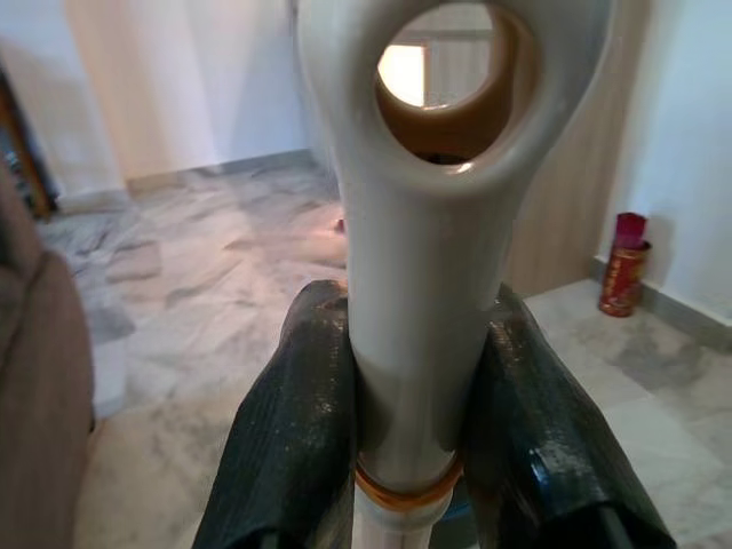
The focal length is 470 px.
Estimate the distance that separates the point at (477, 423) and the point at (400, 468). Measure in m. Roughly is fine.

0.02 metres

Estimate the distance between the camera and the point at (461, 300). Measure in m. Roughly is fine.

0.06 metres

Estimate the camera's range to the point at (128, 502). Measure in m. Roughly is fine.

0.91 metres

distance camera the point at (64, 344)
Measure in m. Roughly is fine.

0.88 metres

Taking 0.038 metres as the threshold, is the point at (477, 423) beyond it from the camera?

yep

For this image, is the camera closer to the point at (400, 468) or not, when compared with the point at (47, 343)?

yep

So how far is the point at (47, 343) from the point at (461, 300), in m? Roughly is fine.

0.98 metres

